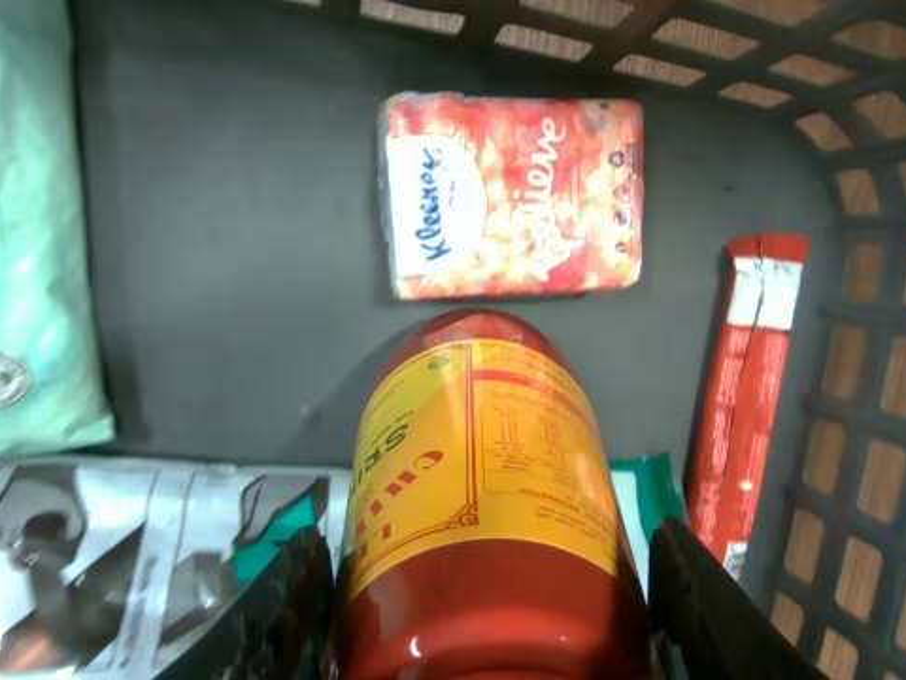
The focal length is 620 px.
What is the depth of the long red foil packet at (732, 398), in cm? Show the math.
Physical span ≈ 2.6 cm
Edge pixels: (706, 393), (774, 407)
Span in pixels = √((774 - 706)² + (407 - 393)²) = 69 px
Distance from the camera = focal length · physical span / span in pixels = 620 · 2.6 / 69 = 23.4 cm
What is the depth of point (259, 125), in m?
0.173
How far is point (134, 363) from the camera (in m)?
0.176
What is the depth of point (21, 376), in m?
0.150
